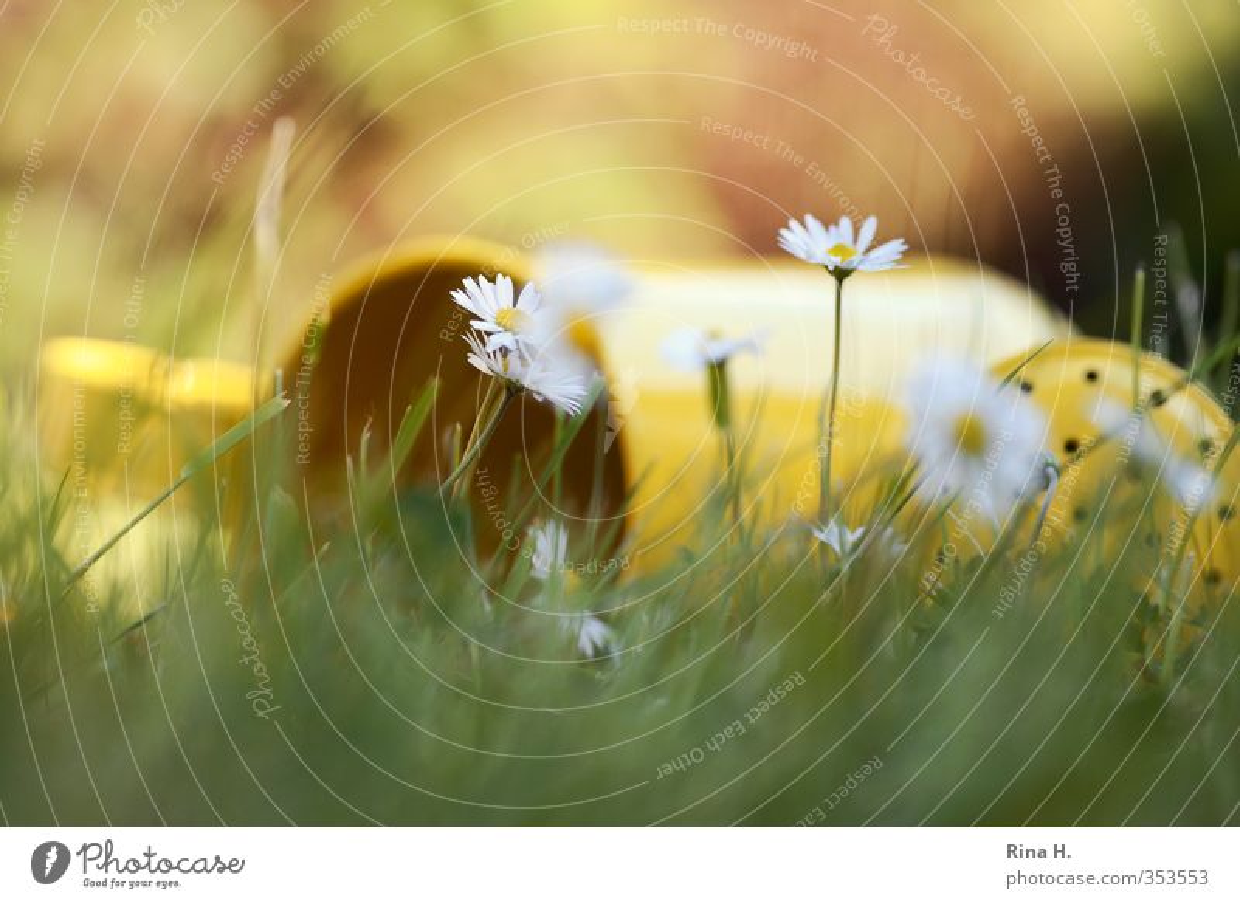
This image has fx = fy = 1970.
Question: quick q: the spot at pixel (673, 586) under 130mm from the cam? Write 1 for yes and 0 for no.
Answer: 0

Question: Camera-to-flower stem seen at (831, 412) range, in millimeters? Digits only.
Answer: 318

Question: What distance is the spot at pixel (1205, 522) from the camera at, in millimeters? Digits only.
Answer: 332

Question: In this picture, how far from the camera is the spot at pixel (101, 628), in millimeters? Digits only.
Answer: 290

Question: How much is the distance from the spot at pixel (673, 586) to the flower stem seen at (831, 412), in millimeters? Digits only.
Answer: 38

